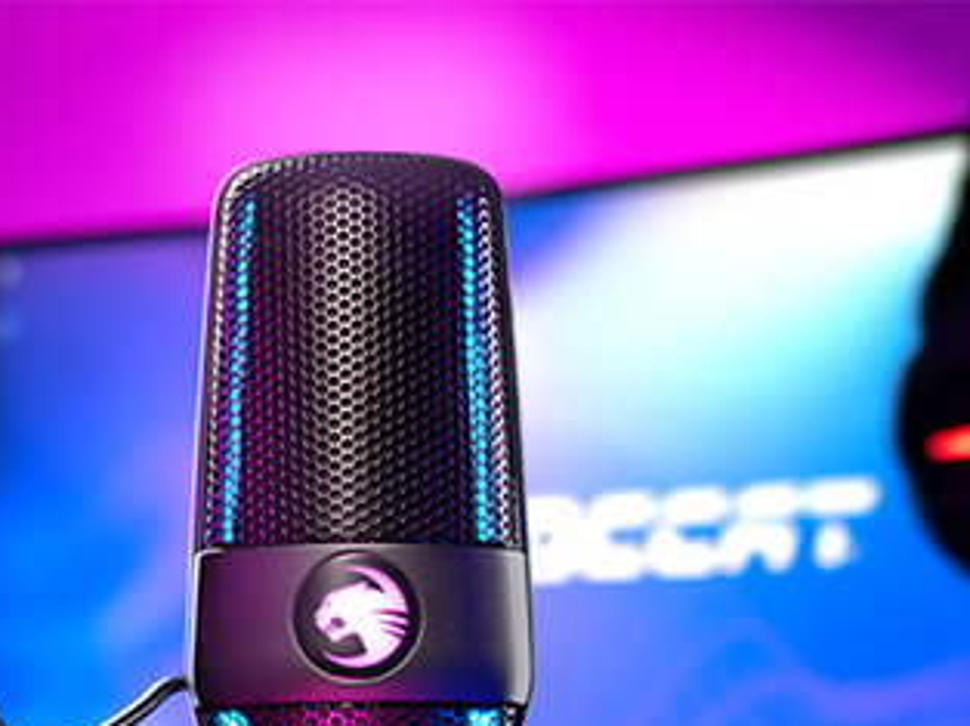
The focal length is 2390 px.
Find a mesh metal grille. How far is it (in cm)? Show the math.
Position in the image: (359, 356)
Edges: (359, 156), (359, 542)
Size in pixels = 542 - 156 = 386 px
Physical size ≈ 8.5 cm
Depth = focal length · physical size / size in pixels = 2390 · 8.5 / 386 = 52.6 cm
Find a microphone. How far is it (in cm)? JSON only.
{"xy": [356, 526], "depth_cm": 51.5}
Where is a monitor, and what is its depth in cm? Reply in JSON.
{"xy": [789, 560], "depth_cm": 91.1}
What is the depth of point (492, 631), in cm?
52.0
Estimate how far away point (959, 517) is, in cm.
86.6
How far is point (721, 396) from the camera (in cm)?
93.5
